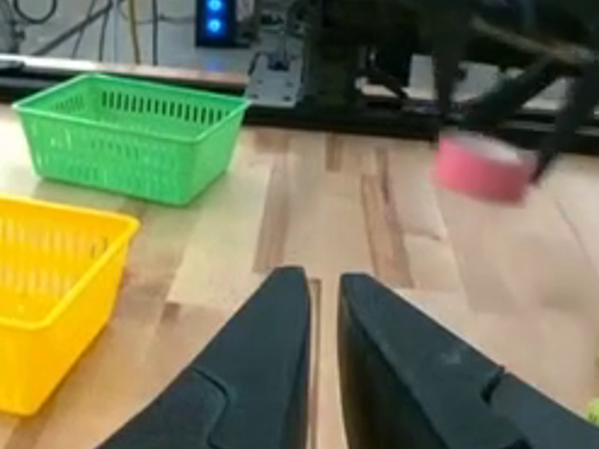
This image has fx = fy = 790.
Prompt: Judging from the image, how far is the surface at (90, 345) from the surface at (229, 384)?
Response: 14.0 inches

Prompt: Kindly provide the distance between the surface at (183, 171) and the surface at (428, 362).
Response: 19.5 inches

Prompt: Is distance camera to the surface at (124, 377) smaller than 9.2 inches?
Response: no

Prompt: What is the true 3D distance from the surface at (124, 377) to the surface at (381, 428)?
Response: 12.9 inches

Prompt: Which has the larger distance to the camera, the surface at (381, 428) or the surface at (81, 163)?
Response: the surface at (81, 163)

